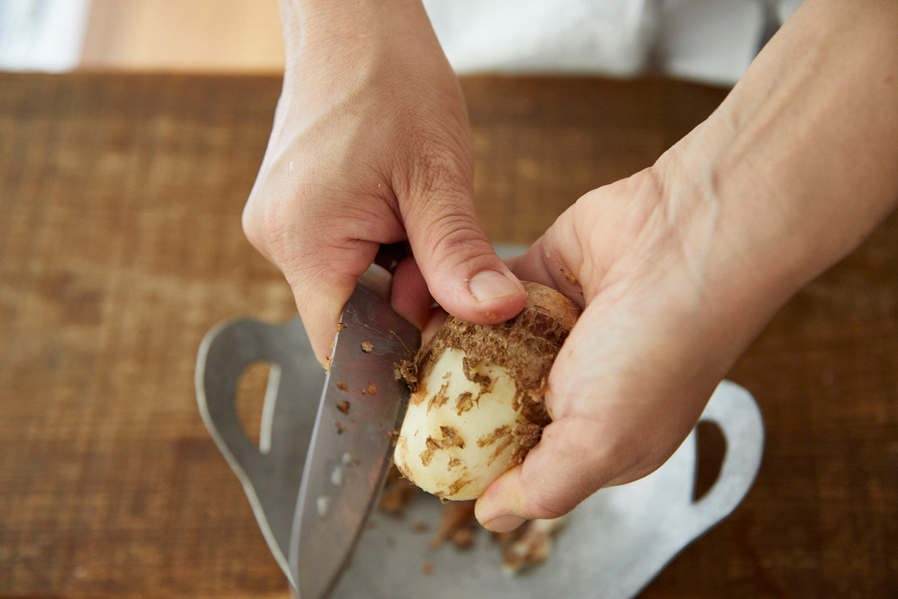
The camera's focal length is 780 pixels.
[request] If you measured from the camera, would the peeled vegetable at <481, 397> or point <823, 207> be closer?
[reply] Point <823, 207>.
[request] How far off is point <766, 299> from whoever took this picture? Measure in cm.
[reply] Around 17.5 cm.
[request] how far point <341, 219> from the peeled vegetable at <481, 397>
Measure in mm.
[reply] Around 61 mm.
